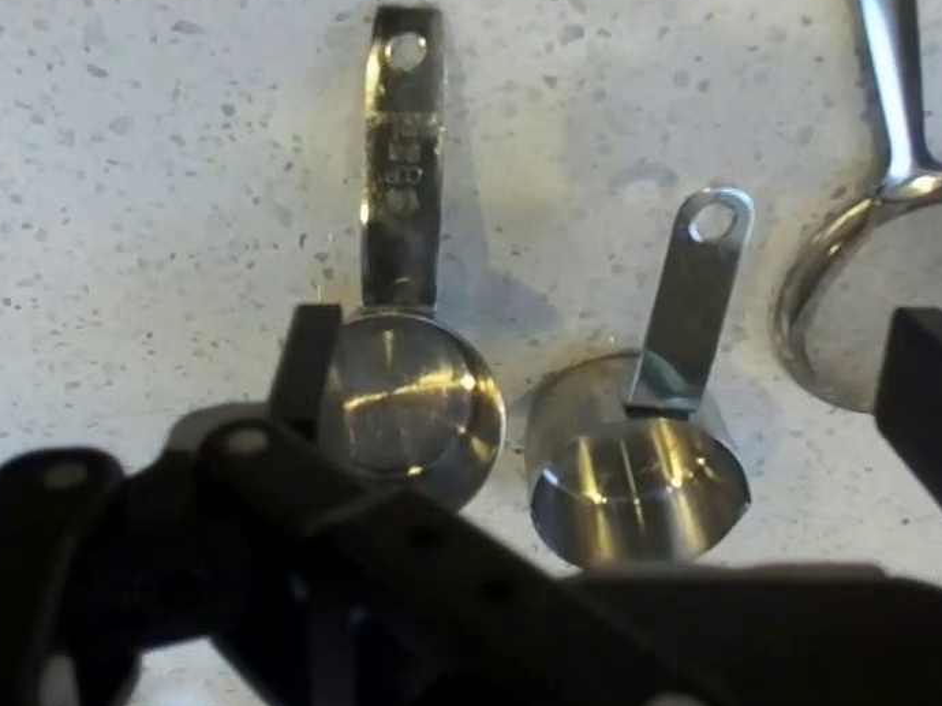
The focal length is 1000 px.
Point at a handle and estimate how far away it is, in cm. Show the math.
Location: (696, 280)
Opposite edges: (661, 415), (723, 187)
Apparent size = sqrt((723 - 661)^2 + (415 - 187)^2) = 236 px
Real size: about 6.3 cm
Distance from the camera = focal length * real size / apparent size = 1000 * 6.3 / 236 = 26.7 cm
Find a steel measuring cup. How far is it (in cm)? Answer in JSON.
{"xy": [636, 478], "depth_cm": 26.4}
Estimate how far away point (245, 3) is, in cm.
22.7
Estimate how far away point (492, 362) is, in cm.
27.6
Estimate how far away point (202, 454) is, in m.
0.112
